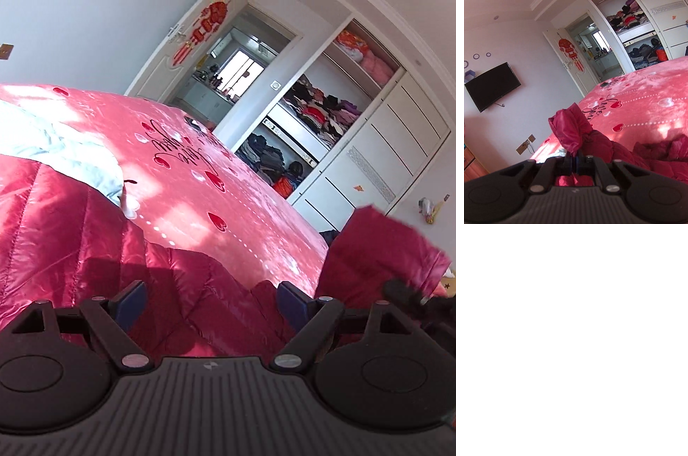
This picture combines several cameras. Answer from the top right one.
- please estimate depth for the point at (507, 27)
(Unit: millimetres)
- 1812 mm
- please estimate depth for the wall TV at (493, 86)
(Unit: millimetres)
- 1424 mm
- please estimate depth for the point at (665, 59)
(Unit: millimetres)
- 1768 mm
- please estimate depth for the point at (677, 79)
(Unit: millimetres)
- 594 mm
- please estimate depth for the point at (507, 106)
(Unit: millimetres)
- 1616 mm
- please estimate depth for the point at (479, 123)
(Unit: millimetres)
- 1274 mm
